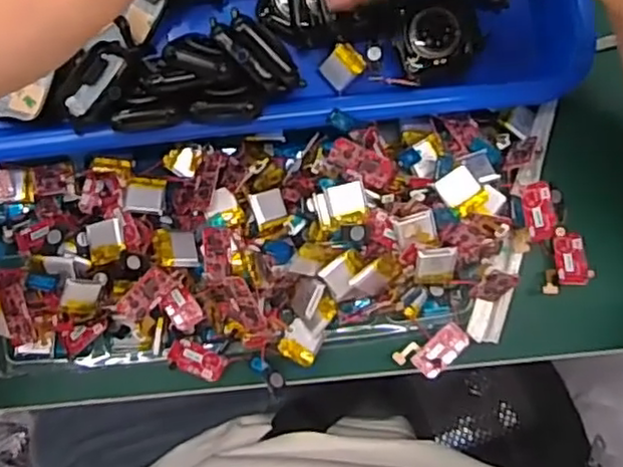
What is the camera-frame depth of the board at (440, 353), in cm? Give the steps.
Edge pixels: (419, 371), (463, 330)
Actual size across the view ≈ 3.0 cm
Size in the image = √((463 - 419)² + (371 - 330)²) = 60 px
Focal length ≈ 670 px
Distance = focal length × actual size / size in the image = 670 × 3.0 / 60 = 33.5 cm
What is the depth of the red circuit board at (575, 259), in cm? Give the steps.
Edge pixels: (566, 233), (580, 285)
Actual size across the view ≈ 2.8 cm
Size in the image = √((580 - 566)² + (285 - 233)²) = 54 px
Distance = focal length × actual size / size in the image = 670 × 2.8 / 54 = 34.7 cm
